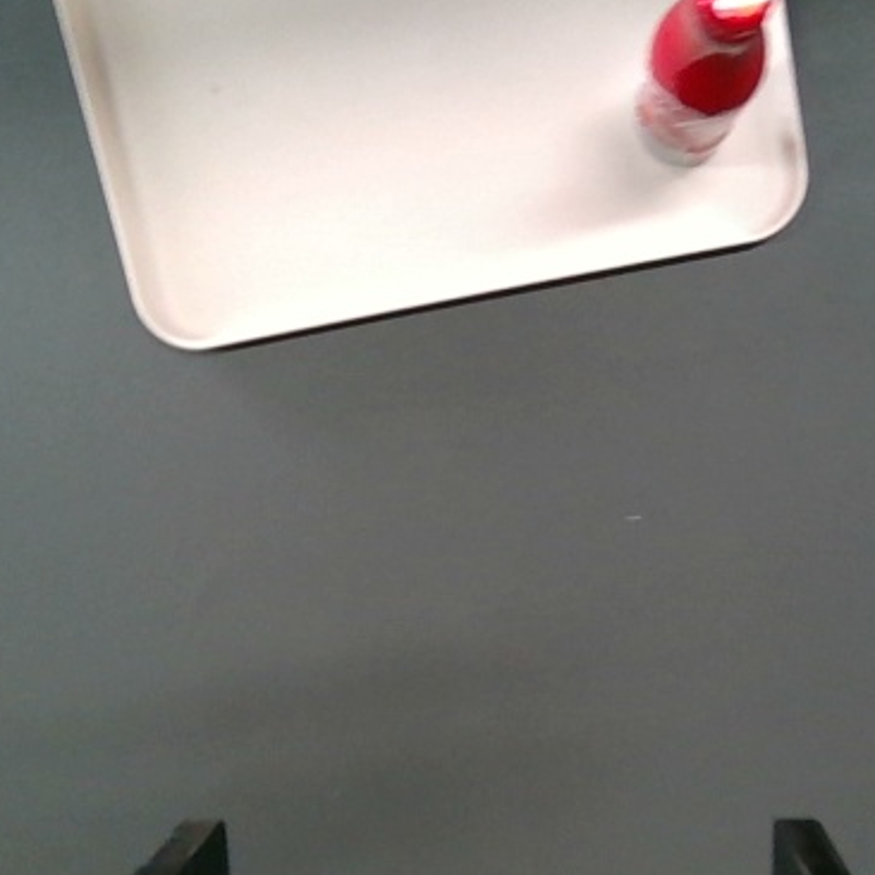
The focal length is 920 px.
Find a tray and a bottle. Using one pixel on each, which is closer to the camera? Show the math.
Tray: at (343, 135), depth ≈ 50.6 cm
Bottle: at (711, 46), depth ≈ 35.4 cm
Compare the depths: 35.4 < 50.6
Answer: bottle
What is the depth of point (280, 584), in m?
0.556
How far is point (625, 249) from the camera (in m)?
0.517
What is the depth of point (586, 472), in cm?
54.2
